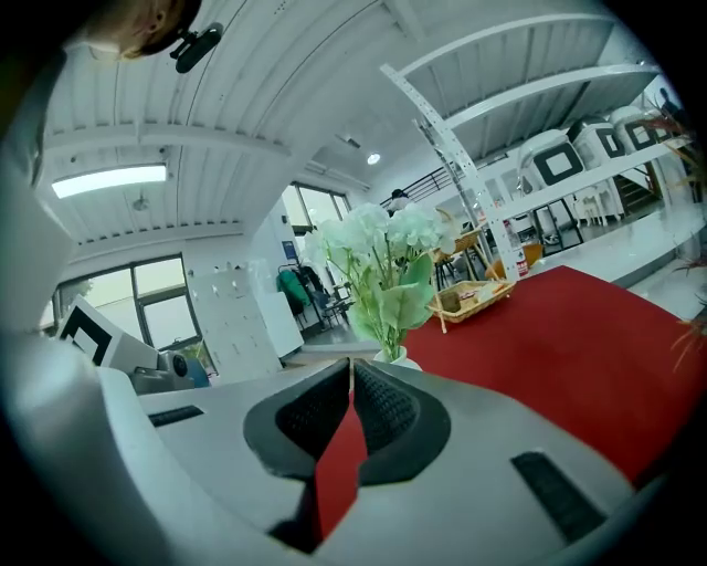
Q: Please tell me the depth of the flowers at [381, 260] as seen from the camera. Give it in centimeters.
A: about 14.9cm
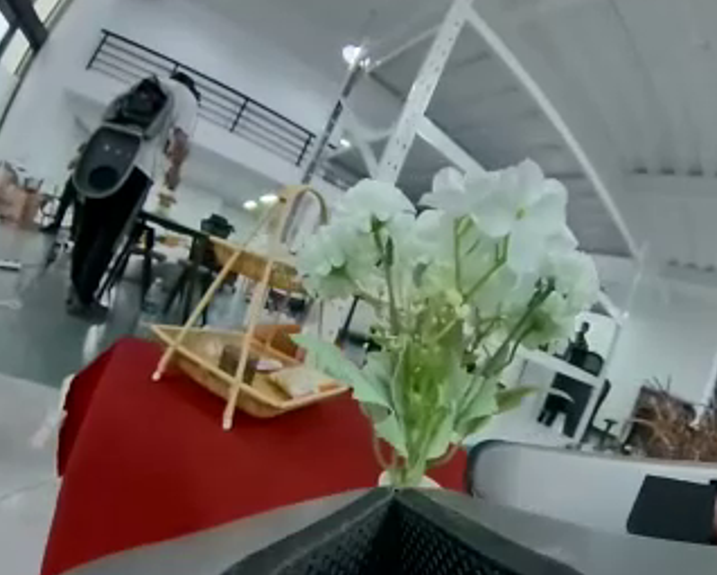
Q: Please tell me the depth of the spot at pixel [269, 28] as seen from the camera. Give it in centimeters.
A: about 526.6cm
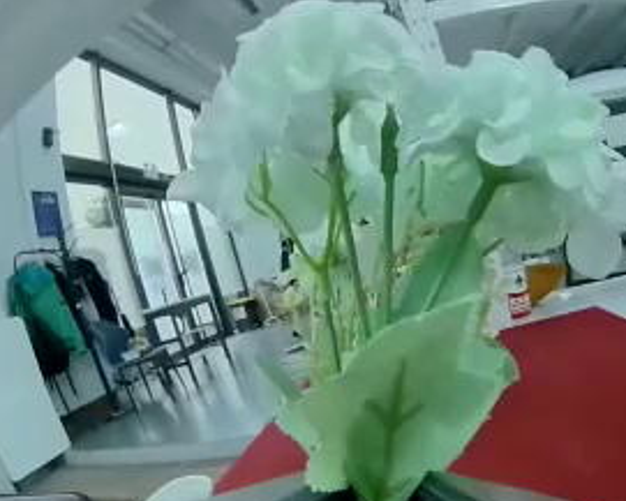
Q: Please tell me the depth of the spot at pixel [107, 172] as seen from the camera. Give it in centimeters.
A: about 421.3cm
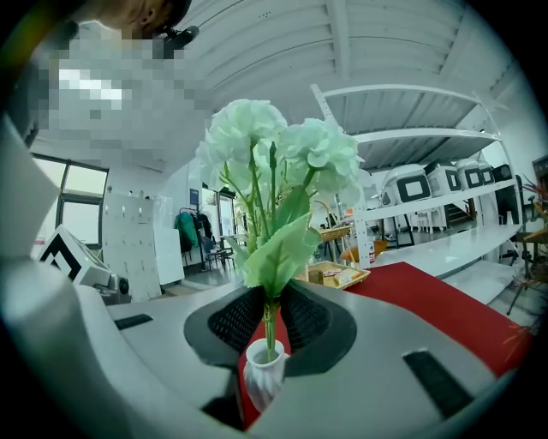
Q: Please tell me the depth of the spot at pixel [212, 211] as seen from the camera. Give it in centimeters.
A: about 410.6cm
